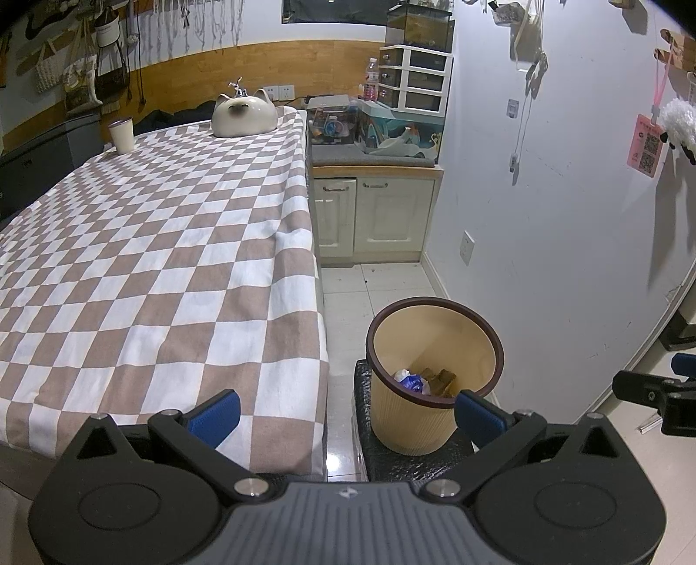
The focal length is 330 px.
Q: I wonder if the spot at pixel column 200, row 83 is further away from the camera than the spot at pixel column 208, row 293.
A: yes
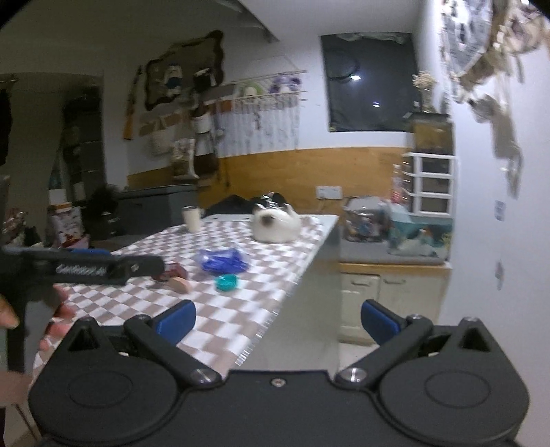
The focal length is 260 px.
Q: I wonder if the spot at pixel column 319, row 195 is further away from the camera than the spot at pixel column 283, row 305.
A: yes
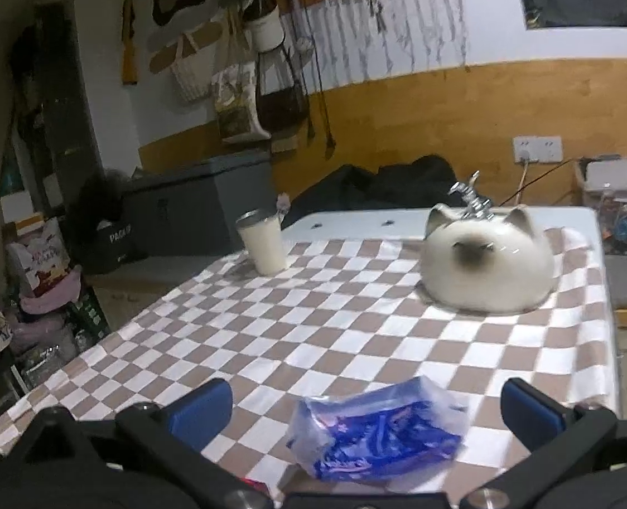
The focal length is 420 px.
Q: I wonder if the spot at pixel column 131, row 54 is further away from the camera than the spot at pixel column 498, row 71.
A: yes
